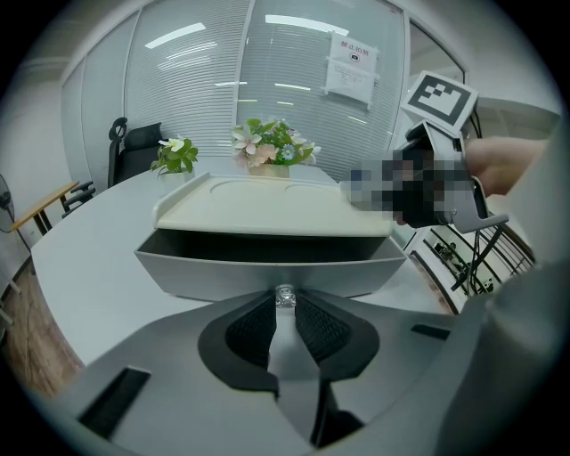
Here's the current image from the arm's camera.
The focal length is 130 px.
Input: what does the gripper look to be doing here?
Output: It seems to be opening or closing the grey drawer by its knob.
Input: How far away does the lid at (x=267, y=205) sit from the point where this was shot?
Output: 140 millimeters.
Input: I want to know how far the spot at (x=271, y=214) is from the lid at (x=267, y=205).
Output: 18 millimeters.
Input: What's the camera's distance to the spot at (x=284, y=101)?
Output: 647 millimeters.
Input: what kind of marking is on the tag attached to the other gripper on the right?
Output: It's a black and white square fiducial-style marker.
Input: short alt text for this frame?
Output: Gripper at a grey drawer's knob on a white table
